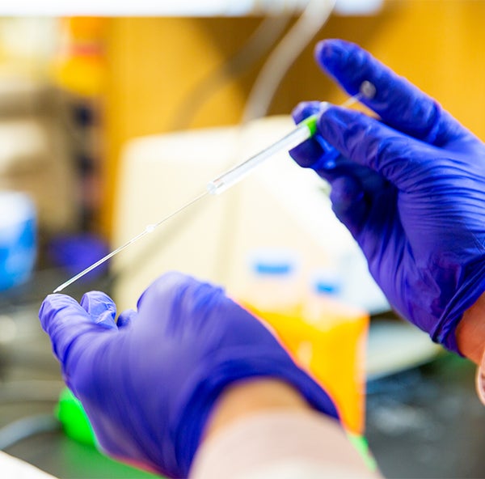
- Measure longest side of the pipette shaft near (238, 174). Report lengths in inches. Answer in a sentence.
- Based on the photo, the length of the pipette shaft near (238, 174) is estimated at 7.9 in.
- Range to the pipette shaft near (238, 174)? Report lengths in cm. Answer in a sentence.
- The distance from the camera to the pipette shaft near (238, 174) is 58.8 cm.
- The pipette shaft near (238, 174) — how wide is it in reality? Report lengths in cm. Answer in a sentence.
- Edge to edge, the pipette shaft near (238, 174) spans 0.6 cm.
